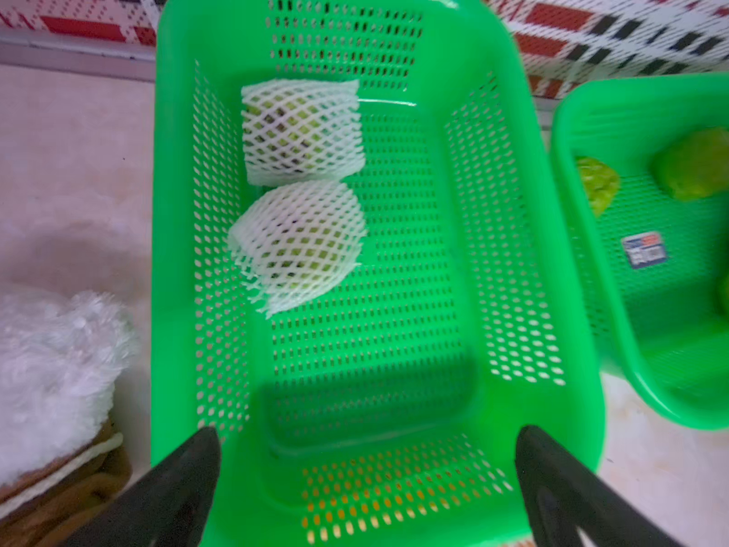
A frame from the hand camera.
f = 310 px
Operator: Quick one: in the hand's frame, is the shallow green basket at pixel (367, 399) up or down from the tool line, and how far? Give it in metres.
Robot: down: 0.12 m
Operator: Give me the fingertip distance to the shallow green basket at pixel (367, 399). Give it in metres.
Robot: 0.18 m
